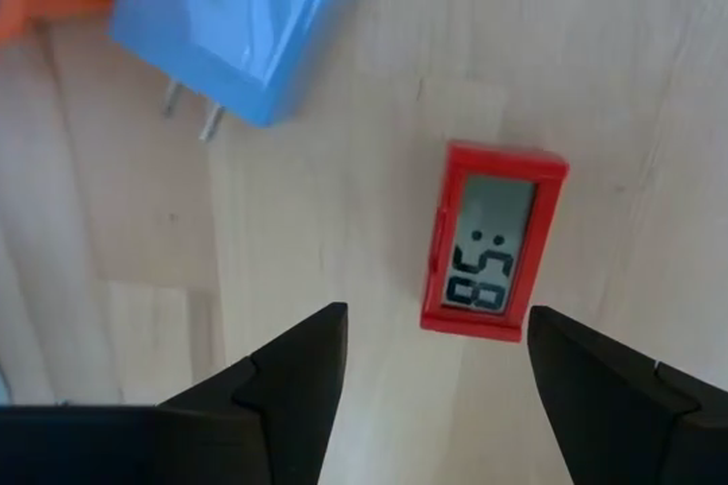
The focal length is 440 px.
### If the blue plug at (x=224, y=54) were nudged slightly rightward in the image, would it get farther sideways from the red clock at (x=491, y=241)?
No

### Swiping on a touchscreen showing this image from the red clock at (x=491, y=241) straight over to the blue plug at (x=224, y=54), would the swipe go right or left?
Left

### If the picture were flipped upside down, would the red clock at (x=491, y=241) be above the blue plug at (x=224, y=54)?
Yes

